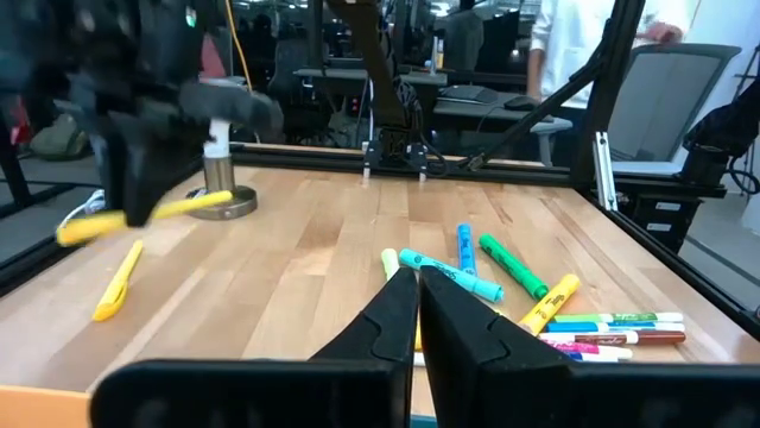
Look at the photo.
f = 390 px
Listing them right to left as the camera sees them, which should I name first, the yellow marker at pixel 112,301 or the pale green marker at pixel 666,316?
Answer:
The pale green marker.
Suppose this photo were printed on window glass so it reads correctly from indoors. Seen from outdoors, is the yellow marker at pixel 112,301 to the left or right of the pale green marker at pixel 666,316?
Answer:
Right.
